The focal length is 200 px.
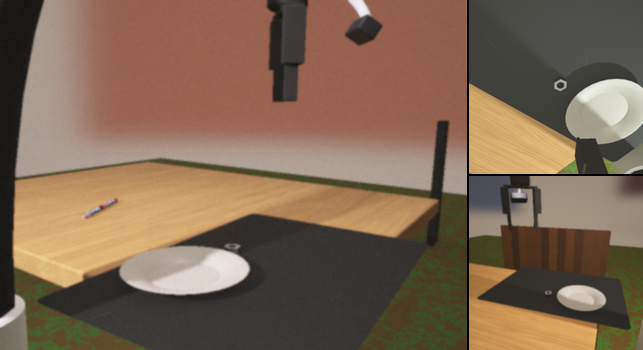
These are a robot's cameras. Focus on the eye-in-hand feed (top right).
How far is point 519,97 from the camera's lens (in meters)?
0.35

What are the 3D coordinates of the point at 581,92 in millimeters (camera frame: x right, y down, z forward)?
(40, 8, 337)

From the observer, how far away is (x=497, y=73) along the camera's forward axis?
1.039 feet

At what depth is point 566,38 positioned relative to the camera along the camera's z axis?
11.86 inches

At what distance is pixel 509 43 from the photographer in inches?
11.56

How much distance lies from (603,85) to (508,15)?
18.1 cm

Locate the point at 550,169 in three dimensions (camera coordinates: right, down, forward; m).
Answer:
(-0.012, 0.186, 0.459)

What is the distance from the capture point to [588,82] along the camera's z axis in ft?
1.14

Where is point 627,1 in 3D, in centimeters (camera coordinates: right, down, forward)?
(9.4, -11.4, 28.6)

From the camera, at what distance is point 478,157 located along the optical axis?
414mm

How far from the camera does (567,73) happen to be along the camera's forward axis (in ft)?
1.09

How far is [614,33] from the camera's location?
307 mm

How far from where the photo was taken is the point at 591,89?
0.34 m

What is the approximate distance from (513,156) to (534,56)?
229 millimetres
